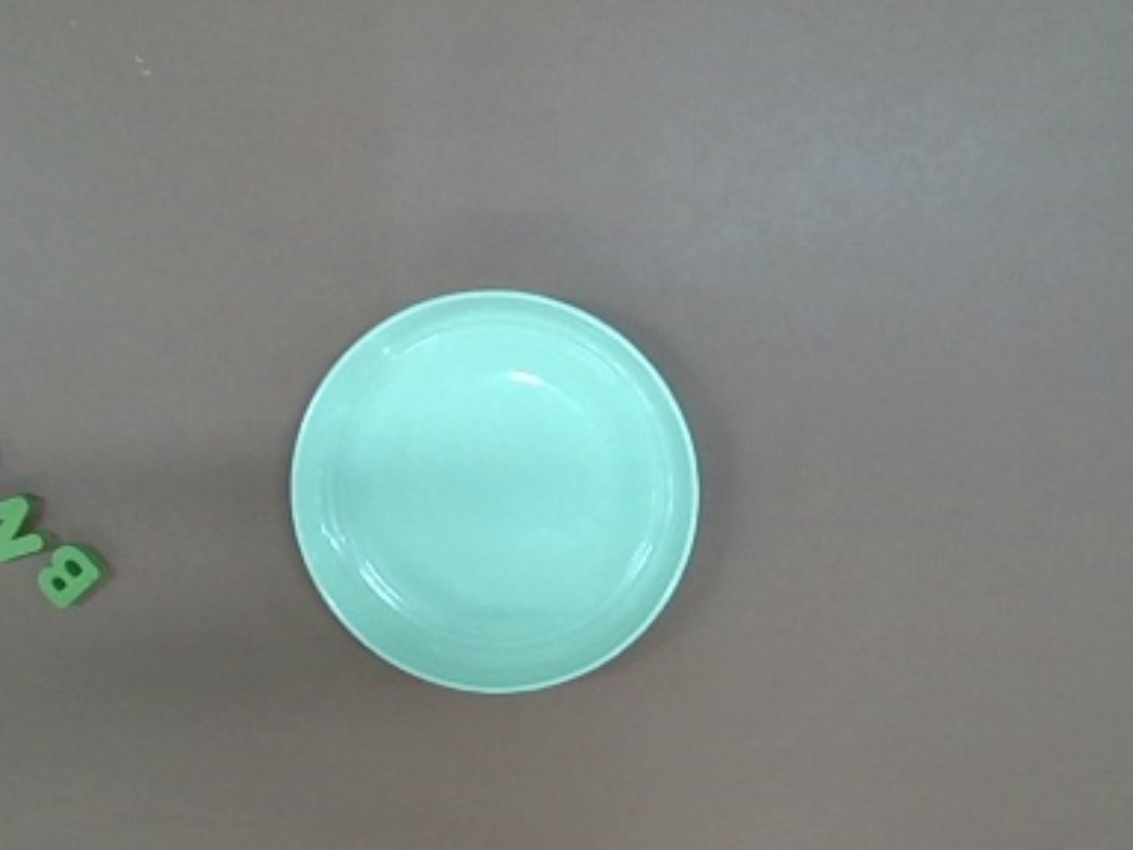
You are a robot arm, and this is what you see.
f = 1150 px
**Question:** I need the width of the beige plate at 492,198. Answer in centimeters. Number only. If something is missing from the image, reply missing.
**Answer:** missing

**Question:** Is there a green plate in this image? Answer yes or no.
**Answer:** Yes.

